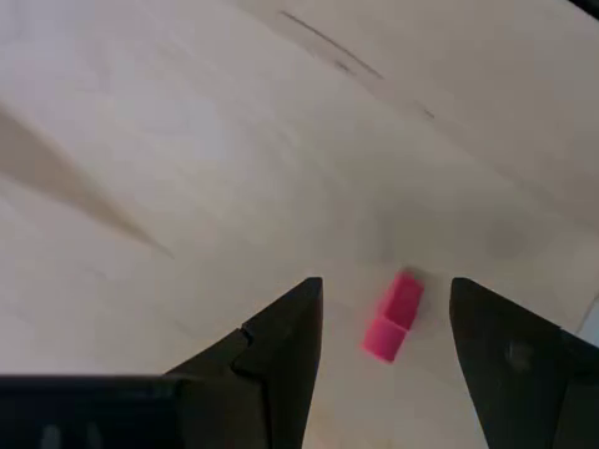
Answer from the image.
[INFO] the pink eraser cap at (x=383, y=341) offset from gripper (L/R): Left by 2 mm
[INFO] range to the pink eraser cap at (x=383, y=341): 123 mm
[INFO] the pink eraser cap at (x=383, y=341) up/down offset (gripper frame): Down by 19 mm
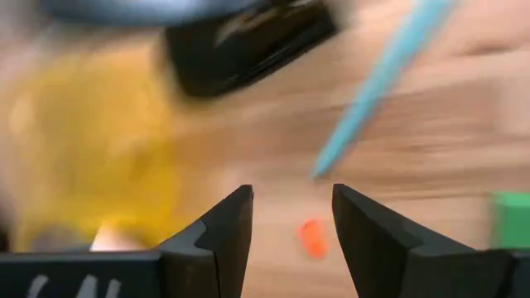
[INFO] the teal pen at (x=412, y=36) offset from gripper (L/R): Right by 81 mm
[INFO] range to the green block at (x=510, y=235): 148 mm
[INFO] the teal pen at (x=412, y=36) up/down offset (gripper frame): Up by 64 mm
